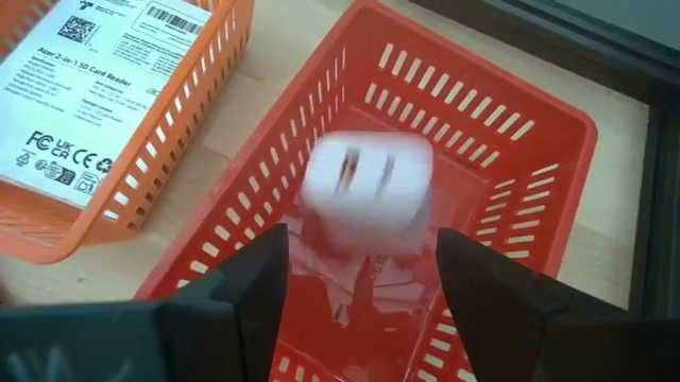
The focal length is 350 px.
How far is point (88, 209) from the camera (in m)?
0.105
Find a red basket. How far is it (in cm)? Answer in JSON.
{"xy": [499, 126], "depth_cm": 16.1}
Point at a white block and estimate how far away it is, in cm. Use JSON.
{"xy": [366, 193], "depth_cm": 11.6}
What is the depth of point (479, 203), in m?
0.180
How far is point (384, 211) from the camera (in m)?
0.117
